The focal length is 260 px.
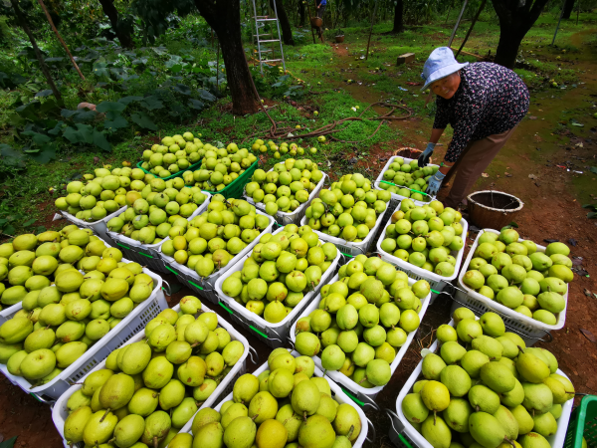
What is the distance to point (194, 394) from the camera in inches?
78.1

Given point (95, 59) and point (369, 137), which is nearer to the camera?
point (369, 137)

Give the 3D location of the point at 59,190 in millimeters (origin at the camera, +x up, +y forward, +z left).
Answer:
(665, 5172, 4775)

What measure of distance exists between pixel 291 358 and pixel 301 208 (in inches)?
91.1

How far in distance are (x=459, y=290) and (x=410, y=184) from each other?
2.02 meters

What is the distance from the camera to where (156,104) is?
21.2ft

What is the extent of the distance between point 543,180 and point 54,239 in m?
8.63

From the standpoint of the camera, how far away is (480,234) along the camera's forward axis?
10.7 feet

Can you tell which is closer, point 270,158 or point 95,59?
point 270,158

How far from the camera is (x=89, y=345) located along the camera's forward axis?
236 cm

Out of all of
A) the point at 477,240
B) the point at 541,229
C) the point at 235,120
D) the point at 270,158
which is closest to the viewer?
the point at 477,240

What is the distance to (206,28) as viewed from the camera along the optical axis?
63.0 feet

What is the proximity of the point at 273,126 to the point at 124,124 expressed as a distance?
3384 millimetres

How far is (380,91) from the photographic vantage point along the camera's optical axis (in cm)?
960

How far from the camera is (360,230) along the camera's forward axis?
3.32 metres

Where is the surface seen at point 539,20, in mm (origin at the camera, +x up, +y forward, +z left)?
(17271, 22000, -20480)

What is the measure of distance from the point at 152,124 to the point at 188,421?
6672 mm

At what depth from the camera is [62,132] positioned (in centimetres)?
617

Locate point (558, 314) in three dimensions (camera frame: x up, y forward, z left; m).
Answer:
(-0.88, 2.52, -2.53)

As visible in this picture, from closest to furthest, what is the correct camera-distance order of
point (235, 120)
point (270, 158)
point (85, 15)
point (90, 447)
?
point (90, 447)
point (270, 158)
point (235, 120)
point (85, 15)

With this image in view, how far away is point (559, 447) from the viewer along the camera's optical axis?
1.73 metres

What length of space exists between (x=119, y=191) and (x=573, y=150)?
984 cm

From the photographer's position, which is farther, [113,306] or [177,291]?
[177,291]
